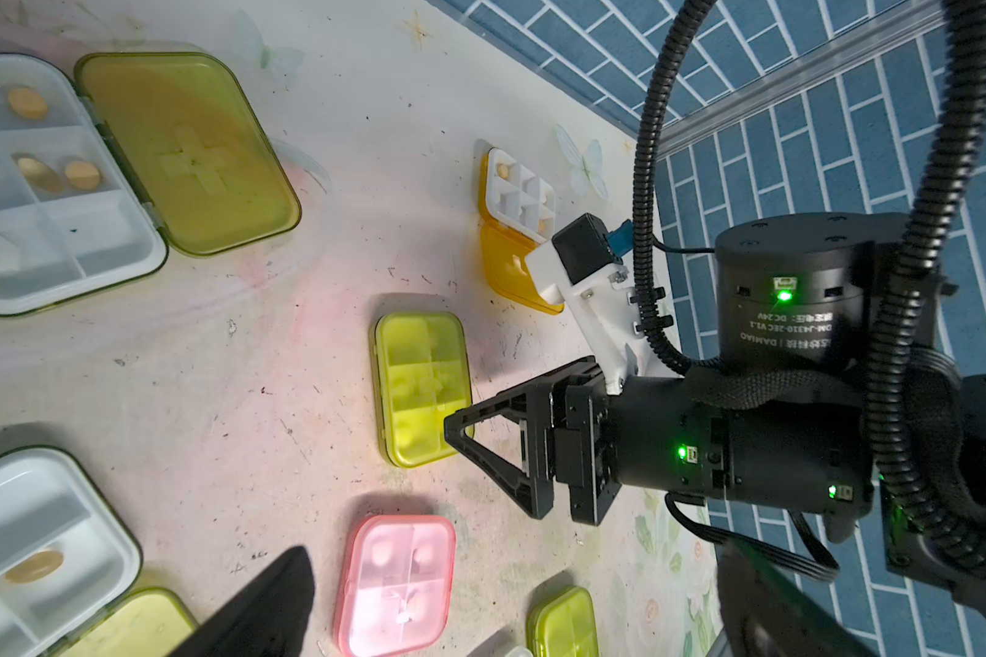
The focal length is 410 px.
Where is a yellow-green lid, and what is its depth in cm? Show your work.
Position in the image: (199, 159)
Opposite edges: (128, 174), (250, 109)
Size in pixels = √((250 − 128)² + (174 − 109)²) = 138 px
Actual size ≈ 7.2 cm
Distance = focal length × actual size ÷ size in pixels = 410 × 7.2 ÷ 138 = 21.4 cm
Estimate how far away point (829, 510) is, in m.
0.153
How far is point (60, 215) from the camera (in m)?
0.179
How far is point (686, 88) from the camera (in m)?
0.619
